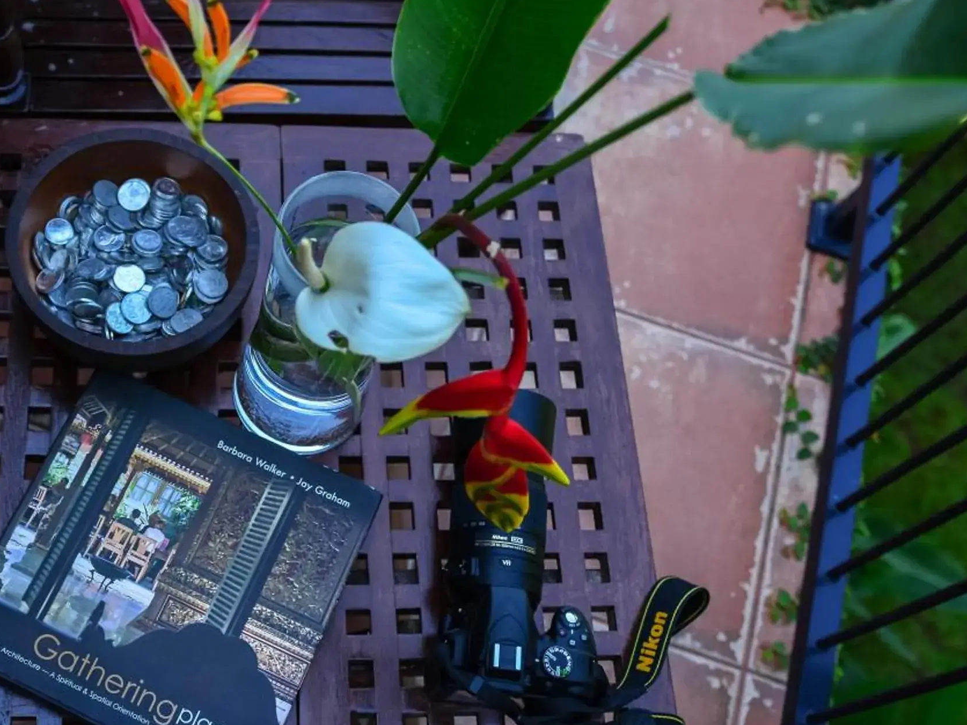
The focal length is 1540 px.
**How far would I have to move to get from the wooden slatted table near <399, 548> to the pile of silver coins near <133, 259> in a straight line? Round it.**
26 centimetres

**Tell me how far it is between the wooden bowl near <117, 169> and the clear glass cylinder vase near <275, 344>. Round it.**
19 centimetres

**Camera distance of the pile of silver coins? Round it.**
105 centimetres

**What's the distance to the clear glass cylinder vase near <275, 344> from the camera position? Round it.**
97 centimetres

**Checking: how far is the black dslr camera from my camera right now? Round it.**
96 centimetres

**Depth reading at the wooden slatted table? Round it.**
103 centimetres

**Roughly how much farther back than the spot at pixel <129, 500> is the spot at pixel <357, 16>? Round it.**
29 centimetres

